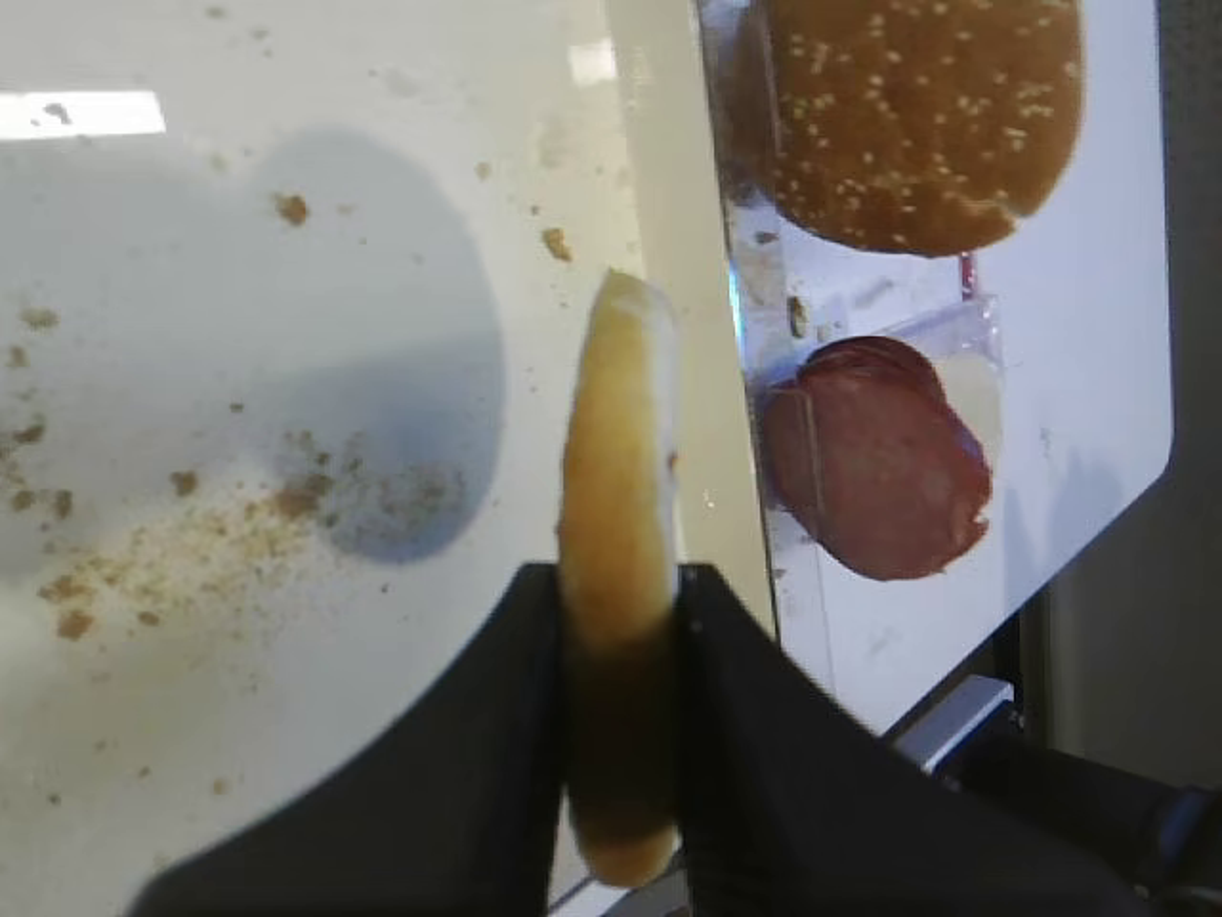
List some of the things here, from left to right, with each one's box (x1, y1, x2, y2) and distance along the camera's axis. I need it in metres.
- white cutting board: [0, 0, 643, 917], 0.195 m
- sesame burger bun: [558, 271, 678, 888], 0.102 m
- sesame burger bun: [726, 0, 1083, 256], 0.236 m
- salami slice: [762, 338, 991, 581], 0.263 m

